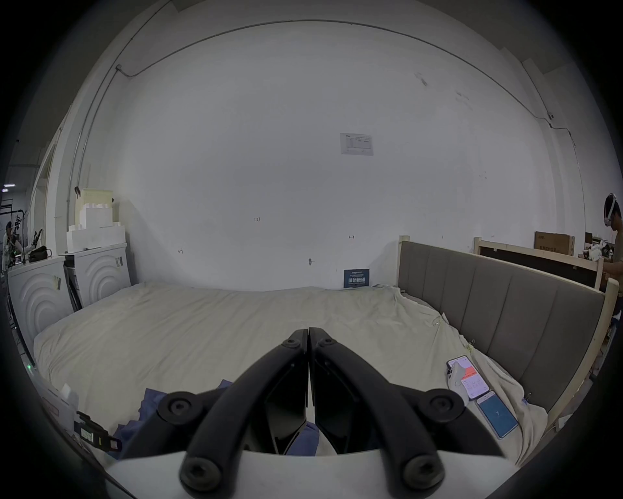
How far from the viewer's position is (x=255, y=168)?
111.4 centimetres

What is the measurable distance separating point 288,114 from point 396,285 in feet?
4.584

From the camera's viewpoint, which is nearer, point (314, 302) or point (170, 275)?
point (314, 302)

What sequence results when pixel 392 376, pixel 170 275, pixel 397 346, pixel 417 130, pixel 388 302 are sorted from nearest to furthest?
pixel 392 376, pixel 397 346, pixel 388 302, pixel 417 130, pixel 170 275

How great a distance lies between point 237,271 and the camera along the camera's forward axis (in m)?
1.197

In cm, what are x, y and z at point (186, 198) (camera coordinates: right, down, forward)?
(-92.4, -38.4, 112.6)

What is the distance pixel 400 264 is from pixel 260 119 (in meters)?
1.373

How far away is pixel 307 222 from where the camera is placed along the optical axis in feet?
3.832

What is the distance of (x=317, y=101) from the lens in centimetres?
104.8

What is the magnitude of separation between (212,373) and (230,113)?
1.551m

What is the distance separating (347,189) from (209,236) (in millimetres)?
996

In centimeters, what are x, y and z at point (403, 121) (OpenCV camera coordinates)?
(70.0, -97.6, 106.8)

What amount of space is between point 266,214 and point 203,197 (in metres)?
0.501

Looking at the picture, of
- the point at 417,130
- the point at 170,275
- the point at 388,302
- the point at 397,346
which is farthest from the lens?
the point at 170,275

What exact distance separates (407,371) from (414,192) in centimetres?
115.7

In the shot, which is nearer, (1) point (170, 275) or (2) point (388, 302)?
(2) point (388, 302)

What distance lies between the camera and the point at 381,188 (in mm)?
1144

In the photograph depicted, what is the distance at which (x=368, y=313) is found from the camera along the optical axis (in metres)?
0.779

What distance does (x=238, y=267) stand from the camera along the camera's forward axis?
1.195 metres

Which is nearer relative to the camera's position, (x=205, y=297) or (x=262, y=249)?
(x=205, y=297)

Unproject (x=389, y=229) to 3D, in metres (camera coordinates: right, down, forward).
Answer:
(0.531, -0.137, 1.181)

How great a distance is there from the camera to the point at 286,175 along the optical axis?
3.693 ft

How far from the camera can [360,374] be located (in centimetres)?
6.0
